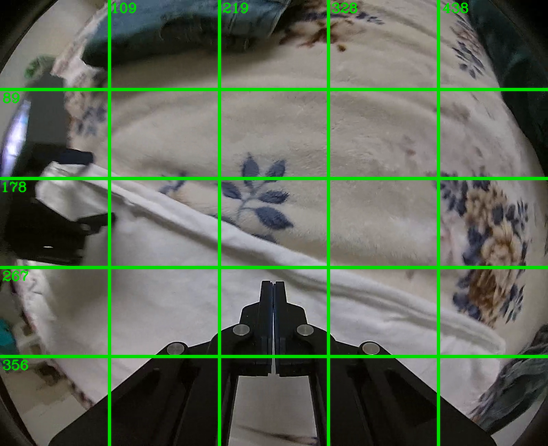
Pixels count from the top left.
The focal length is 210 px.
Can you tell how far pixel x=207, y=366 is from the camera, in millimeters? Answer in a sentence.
That's 54 mm.
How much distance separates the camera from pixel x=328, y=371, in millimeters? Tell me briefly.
Looks like 53 mm.
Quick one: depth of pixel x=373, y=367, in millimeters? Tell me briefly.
Somewhere near 53 mm.
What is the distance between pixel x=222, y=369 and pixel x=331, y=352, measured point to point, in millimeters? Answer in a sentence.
My estimate is 37 mm.
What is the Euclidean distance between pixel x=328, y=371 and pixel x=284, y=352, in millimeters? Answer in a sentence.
The distance is about 19 mm.
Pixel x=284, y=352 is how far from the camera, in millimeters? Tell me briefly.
66 mm, roughly.
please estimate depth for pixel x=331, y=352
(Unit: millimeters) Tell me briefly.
Close to 61 mm.
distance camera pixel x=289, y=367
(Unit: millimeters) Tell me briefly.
Roughly 61 mm from the viewpoint.
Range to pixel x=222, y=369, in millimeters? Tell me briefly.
Depth: 53 mm.
